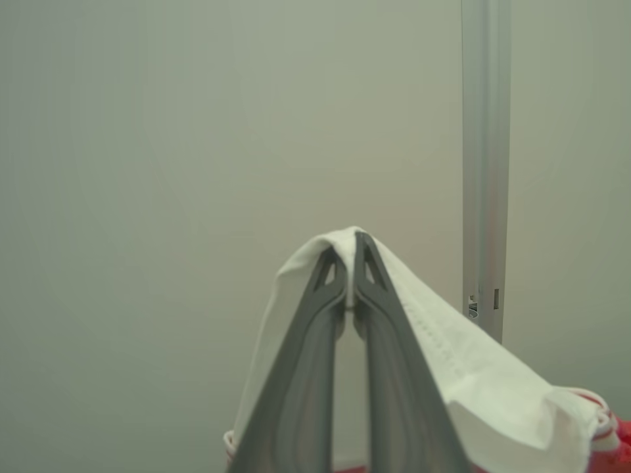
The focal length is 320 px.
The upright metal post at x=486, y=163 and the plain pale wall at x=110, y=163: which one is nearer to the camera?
plain pale wall

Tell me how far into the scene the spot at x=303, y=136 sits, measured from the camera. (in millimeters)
401

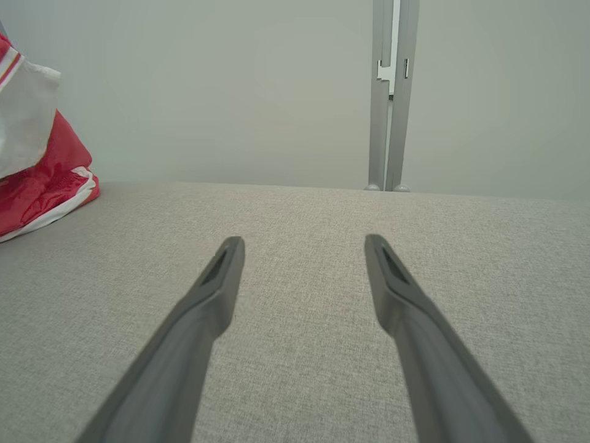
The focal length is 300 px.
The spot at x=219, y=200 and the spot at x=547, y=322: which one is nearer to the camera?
spot at x=547, y=322

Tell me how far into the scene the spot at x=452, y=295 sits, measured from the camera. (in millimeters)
239

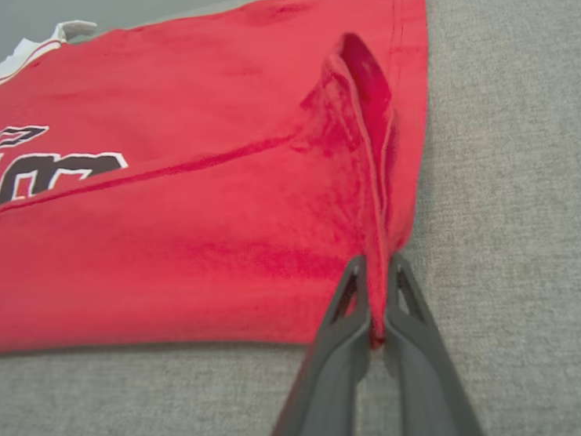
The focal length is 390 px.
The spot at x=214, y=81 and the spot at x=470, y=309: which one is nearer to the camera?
spot at x=470, y=309

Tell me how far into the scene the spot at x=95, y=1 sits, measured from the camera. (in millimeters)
674

